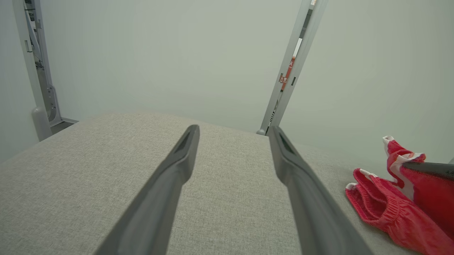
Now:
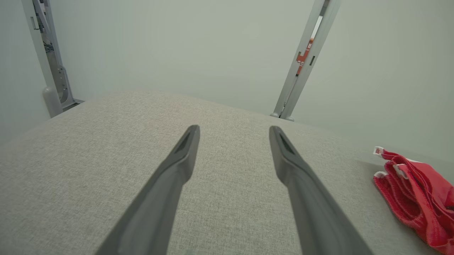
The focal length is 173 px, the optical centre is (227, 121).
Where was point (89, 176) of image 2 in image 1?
[83, 196]
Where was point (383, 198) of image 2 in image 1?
[354, 209]
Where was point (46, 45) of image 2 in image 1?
[35, 63]
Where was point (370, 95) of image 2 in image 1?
[347, 112]
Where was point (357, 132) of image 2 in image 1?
[338, 146]
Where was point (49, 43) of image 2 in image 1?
[38, 60]
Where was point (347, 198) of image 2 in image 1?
hidden
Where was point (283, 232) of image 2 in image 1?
[262, 244]
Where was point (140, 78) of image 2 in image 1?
[130, 97]
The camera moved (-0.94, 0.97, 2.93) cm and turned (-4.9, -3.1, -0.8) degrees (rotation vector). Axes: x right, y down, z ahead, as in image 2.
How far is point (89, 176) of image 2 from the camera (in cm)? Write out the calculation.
Match in image 1: (83, 196)
Lens distortion: too large to triangulate
Depth by eye ~ 20.3 cm
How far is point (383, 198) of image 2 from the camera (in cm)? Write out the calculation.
Match in image 1: (354, 209)
Lens distortion: too large to triangulate
Depth by eye ~ 25.3 cm
